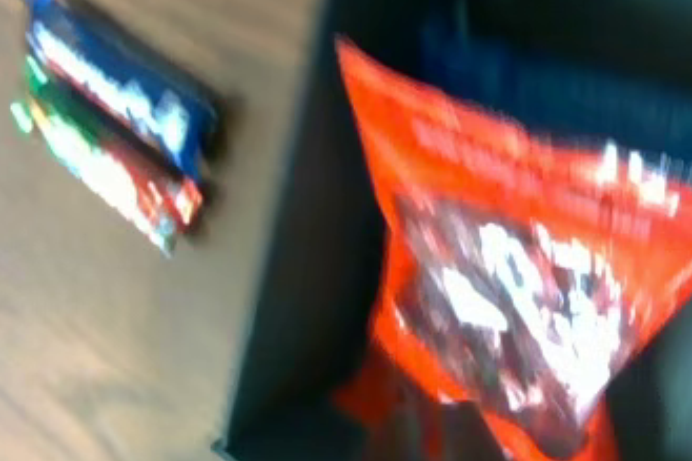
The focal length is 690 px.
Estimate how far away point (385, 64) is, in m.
0.207
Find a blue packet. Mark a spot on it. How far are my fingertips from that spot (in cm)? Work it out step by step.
Where the fingertips would meet: pixel (421, 456), depth ≈ 9.5 cm
Blue packet: pixel (141, 89), depth ≈ 31.2 cm
Forward = object depth - fingertip depth = 31.2 - 9.5 = 21.7 cm
Right of the fingertips ≈ -12.9 cm
Down from the fingertips ≈ -8.8 cm
Total distance = √(forward² + right² + down²) = √(21.7² + (-12.9)² + (-8.8)²) = 26.7 cm
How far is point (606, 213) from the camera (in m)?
0.151
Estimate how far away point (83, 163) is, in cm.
34.0
